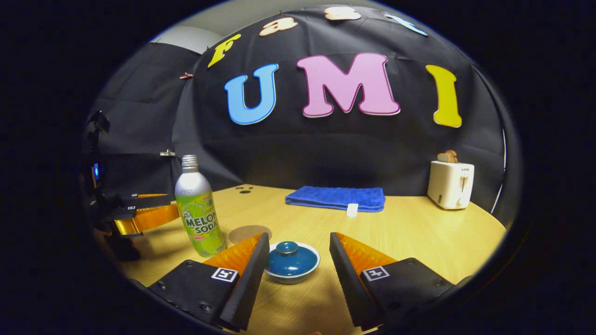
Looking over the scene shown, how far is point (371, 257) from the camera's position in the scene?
0.282 feet

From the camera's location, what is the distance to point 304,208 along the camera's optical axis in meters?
0.476

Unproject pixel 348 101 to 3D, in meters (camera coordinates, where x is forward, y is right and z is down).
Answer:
(0.473, 0.180, -0.292)

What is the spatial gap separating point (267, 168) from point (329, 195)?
35.6cm

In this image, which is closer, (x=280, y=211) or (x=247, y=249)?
(x=247, y=249)

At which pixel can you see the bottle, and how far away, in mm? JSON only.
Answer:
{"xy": [198, 214], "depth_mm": 172}

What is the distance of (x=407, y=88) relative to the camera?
0.346m

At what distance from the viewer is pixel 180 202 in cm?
16.1

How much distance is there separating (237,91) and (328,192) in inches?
29.46

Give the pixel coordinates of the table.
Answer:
(419, 237)

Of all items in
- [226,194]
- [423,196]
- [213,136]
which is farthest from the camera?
[213,136]

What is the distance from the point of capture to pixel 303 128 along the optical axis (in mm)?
587

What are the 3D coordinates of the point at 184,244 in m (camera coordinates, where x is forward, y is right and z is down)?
(0.212, -0.251, 0.180)

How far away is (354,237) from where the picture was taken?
0.897 feet

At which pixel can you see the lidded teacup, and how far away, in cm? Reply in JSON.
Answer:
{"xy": [291, 261], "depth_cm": 13.7}

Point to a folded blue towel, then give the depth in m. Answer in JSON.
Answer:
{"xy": [336, 197], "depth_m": 0.504}

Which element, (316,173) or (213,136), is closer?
(316,173)

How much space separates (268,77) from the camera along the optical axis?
1.849 feet

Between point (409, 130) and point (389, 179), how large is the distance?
8.93 inches

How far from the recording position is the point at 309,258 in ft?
0.478

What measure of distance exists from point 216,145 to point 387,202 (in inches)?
38.79
